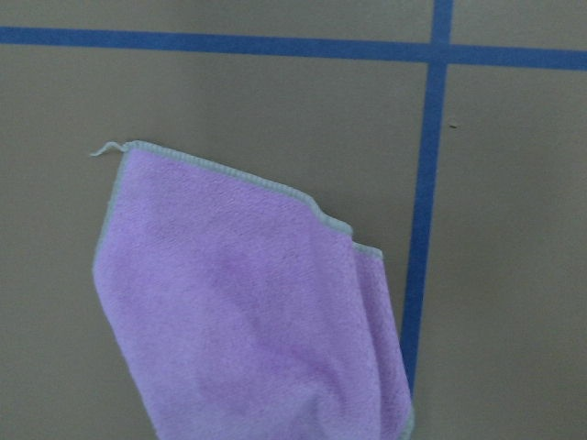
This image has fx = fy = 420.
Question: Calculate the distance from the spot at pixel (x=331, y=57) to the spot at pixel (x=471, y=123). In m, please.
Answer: 0.084

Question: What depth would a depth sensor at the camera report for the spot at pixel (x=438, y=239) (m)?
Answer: 0.232

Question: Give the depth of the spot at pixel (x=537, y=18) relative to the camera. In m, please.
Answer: 0.219

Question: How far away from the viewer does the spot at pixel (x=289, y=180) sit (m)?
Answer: 0.240

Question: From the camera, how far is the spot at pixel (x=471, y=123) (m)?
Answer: 0.226

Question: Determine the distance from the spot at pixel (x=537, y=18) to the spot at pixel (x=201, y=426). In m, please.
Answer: 0.272

